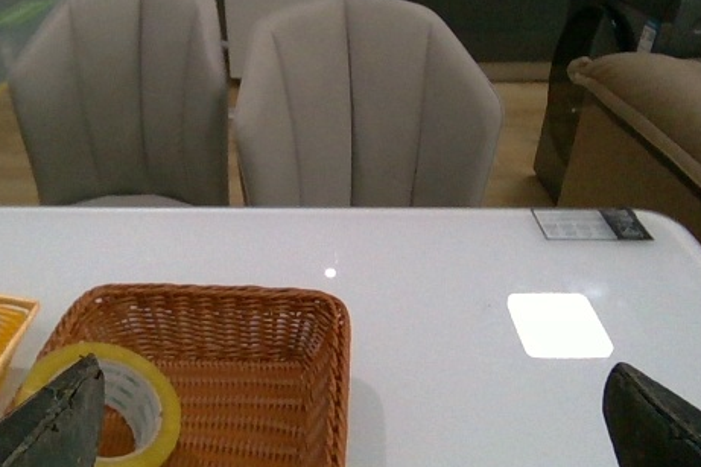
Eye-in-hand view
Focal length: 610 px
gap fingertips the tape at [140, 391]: 39.5cm
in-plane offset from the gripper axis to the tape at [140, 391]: 13.4cm left / 25.9cm down
